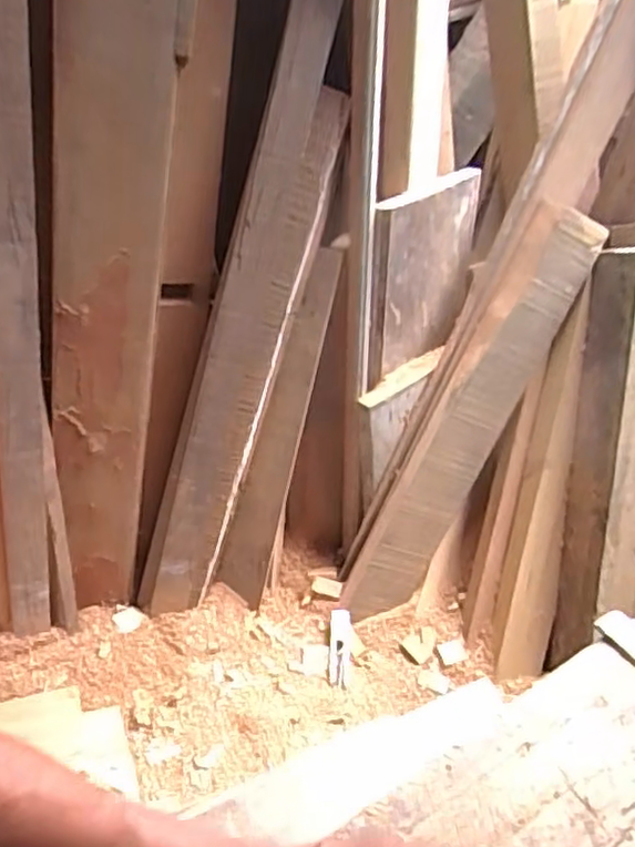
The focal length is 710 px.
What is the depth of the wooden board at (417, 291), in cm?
101.3
